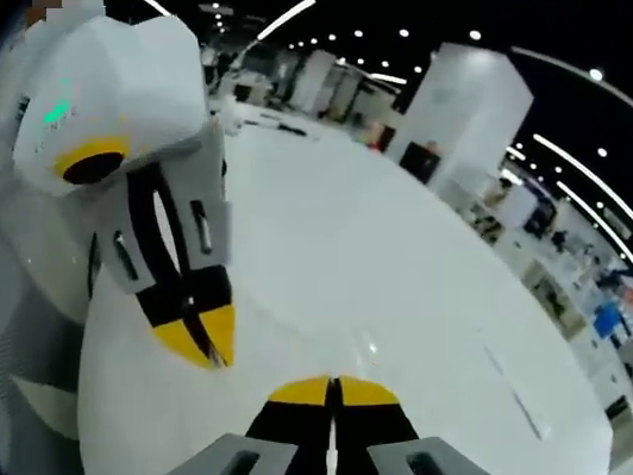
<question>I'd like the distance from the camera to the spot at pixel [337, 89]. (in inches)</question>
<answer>192.6 in</answer>
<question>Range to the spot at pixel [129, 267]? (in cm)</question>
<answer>10.3 cm</answer>
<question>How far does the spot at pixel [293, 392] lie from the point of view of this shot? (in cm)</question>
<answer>8.4 cm</answer>
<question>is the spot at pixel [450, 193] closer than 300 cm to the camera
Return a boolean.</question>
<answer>true</answer>
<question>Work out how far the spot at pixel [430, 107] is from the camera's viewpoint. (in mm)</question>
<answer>2411 mm</answer>
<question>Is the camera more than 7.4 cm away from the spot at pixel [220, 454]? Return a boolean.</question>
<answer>false</answer>
